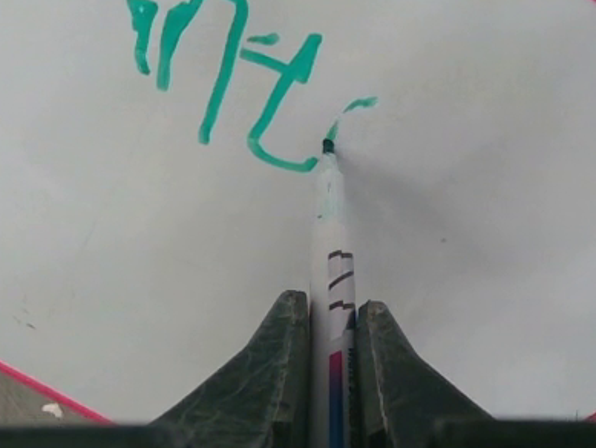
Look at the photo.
[INFO] pixel 458,365 vs pixel 328,258 farther: pixel 458,365
[INFO] pixel 134,128 distance to camera: 21 cm
[INFO] direct distance pixel 458,365–pixel 457,258: 5 cm
[INFO] nearer item, pixel 457,258 vs pixel 115,269: pixel 457,258
[INFO] pixel 186,26 ↔ pixel 530,169 distance: 10 cm
[INFO] pixel 530,169 depth estimate: 17 cm
[INFO] pixel 186,26 z distance from camera: 18 cm
